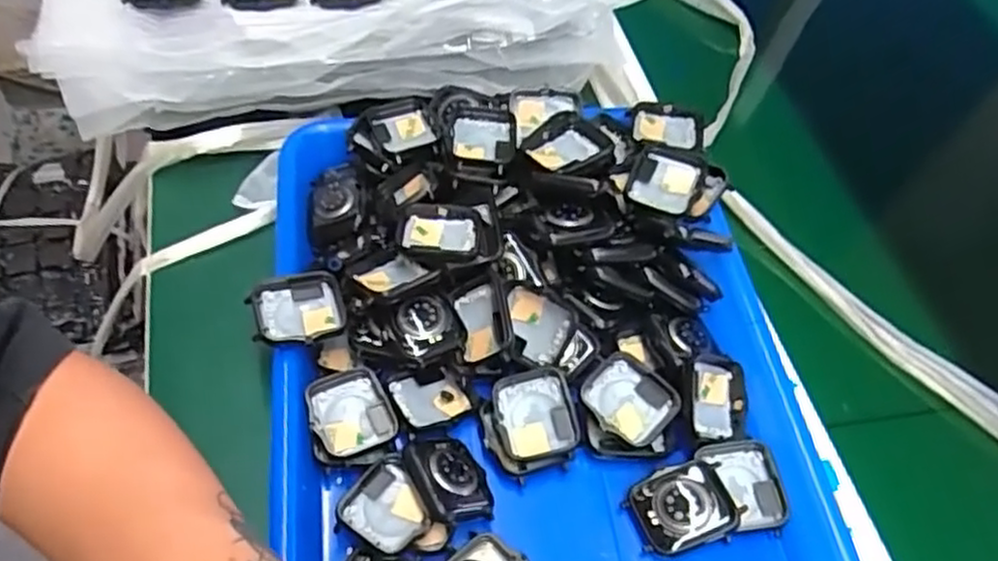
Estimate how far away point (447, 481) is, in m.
0.325
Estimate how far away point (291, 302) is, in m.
0.347
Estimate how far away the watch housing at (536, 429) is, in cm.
34.7
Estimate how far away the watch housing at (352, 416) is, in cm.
34.2
